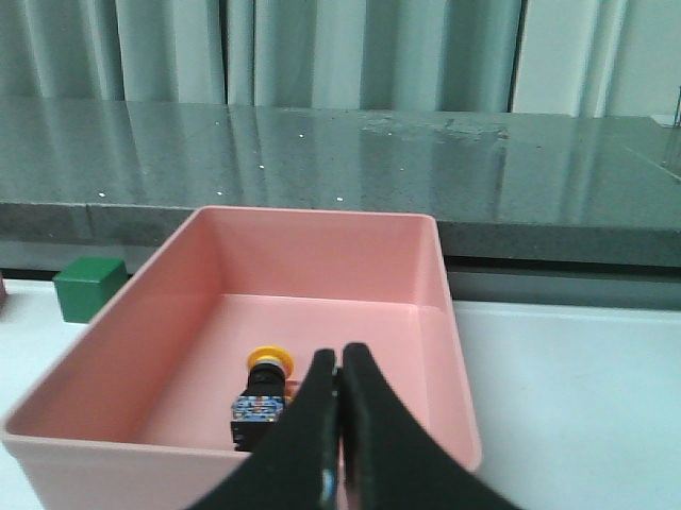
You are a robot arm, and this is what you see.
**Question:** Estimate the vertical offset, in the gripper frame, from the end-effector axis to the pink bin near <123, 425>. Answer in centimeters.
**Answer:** 17.9 cm down.

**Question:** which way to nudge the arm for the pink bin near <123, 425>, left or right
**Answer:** Left.

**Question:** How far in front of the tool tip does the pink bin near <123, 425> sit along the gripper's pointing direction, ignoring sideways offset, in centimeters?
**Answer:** Approximately 20.5 cm.

